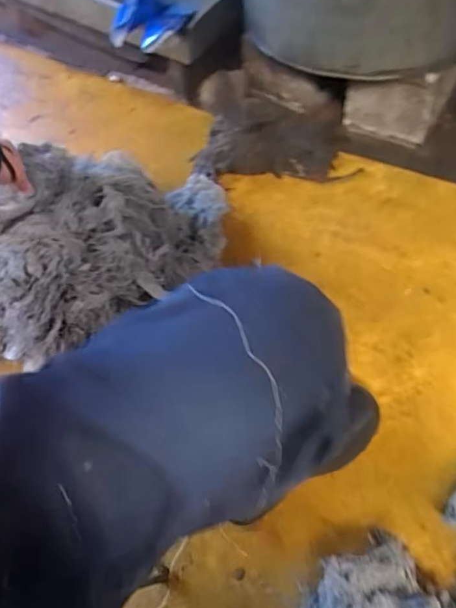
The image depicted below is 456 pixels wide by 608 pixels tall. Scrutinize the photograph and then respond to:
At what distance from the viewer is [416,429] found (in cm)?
75.2

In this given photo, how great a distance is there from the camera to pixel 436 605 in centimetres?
59.2

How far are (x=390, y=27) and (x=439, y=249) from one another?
414 millimetres

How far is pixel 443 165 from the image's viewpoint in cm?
102.4

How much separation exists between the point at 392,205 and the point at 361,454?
483 millimetres

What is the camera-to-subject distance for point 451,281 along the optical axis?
2.842ft

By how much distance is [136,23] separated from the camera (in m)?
0.990

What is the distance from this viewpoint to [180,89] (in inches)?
48.12

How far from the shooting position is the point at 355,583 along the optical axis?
0.620 metres

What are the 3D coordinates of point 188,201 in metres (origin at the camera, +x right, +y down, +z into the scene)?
(-0.079, -0.210, 0.989)

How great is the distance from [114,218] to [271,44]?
55.9 centimetres

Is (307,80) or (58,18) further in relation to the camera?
(58,18)

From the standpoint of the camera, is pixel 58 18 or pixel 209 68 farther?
pixel 58 18

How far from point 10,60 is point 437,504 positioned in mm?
1501

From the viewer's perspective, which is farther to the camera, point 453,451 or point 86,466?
point 453,451

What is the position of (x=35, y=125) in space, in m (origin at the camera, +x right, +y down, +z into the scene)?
(-0.482, -0.448, 1.217)

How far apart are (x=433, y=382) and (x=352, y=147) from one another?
1.712ft

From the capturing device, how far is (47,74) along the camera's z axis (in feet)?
4.254

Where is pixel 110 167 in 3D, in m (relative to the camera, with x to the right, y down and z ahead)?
(-0.198, -0.232, 0.825)

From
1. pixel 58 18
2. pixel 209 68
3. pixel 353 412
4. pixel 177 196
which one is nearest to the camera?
pixel 353 412

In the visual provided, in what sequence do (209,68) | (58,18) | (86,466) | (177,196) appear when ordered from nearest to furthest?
(86,466)
(177,196)
(209,68)
(58,18)

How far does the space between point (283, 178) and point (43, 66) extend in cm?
80.3

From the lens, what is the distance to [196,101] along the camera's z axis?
124.0 centimetres
